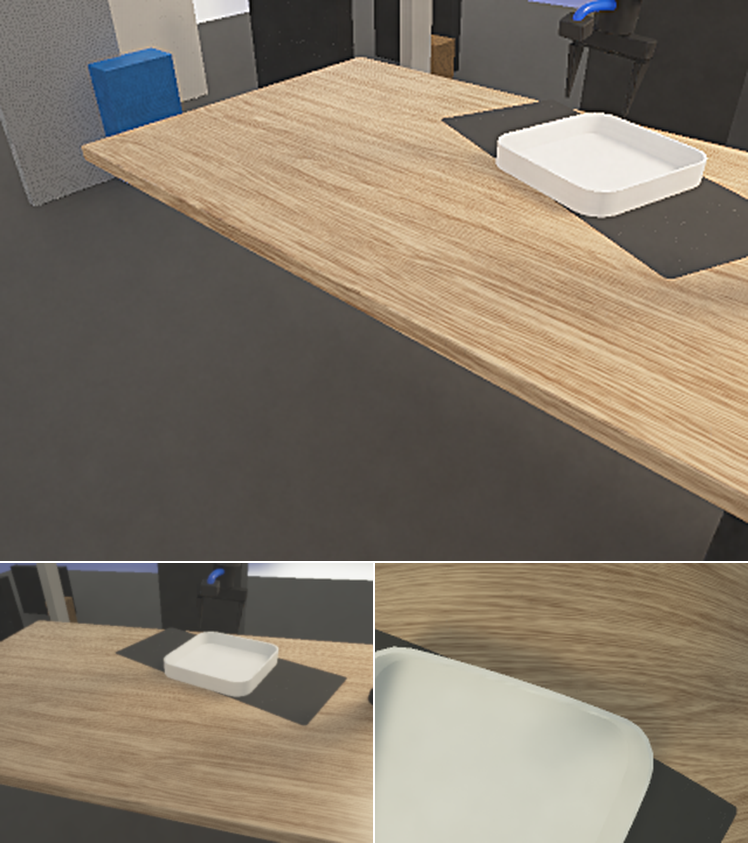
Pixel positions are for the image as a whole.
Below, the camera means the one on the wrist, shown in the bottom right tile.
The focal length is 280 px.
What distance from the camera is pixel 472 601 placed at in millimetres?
221

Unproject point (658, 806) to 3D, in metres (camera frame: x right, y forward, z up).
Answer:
(0.109, 0.278, -0.108)

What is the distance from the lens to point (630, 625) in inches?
10.22

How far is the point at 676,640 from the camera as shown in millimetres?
274

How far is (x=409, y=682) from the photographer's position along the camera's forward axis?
0.207 metres

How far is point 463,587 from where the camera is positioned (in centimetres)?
21.9

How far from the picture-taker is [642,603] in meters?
0.263

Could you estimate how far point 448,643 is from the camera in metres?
0.217

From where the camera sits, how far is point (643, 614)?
0.263 metres

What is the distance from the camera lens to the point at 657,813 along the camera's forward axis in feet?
0.912
